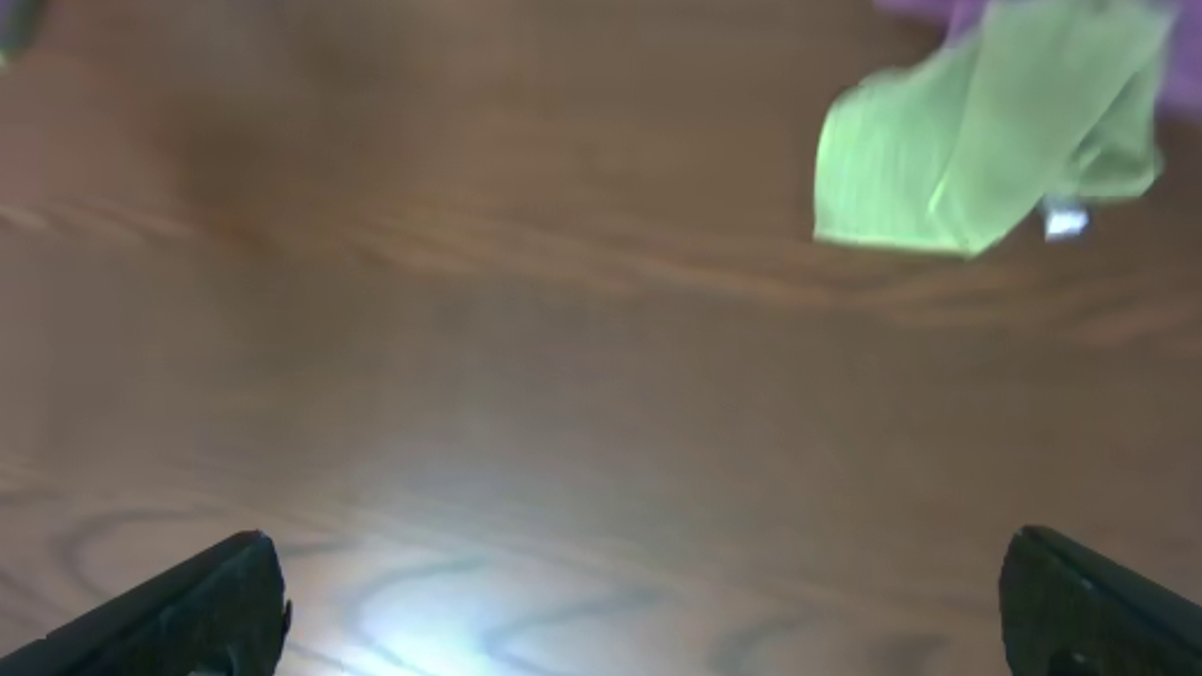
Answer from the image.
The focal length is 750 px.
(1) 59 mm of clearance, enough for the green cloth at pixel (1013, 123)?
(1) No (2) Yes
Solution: (1) No
